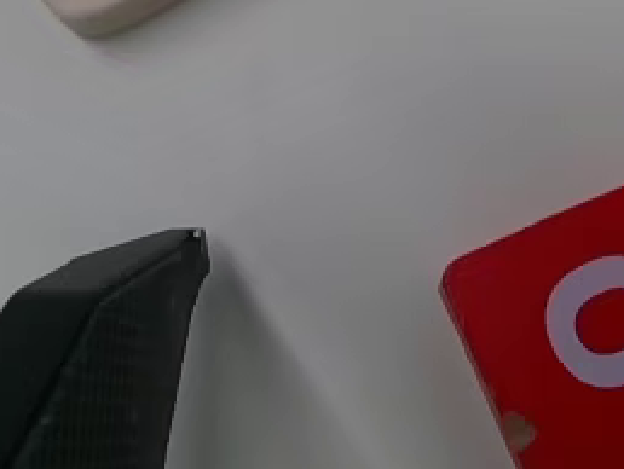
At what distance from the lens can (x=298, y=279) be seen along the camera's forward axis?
117mm

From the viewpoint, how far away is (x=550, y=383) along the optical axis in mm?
100

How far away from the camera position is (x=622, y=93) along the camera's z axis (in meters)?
0.116

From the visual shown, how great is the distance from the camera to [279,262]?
0.386 feet

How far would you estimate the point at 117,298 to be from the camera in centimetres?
8.1

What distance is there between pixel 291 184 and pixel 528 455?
0.043 metres

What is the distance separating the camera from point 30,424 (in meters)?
0.067

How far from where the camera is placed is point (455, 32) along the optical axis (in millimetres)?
119

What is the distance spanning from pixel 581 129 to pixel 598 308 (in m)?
0.027

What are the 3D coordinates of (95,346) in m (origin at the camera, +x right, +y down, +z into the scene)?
(-0.016, 0.008, 0.076)

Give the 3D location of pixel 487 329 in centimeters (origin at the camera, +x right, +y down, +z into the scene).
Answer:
(1.9, 1.0, 10.1)

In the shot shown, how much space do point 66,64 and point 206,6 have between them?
1.9 centimetres

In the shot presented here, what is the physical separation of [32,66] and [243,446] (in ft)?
0.177

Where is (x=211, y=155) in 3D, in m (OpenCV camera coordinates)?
(-0.012, -0.010, 0.121)

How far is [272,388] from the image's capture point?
11.5 centimetres

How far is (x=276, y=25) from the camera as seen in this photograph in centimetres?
12.3
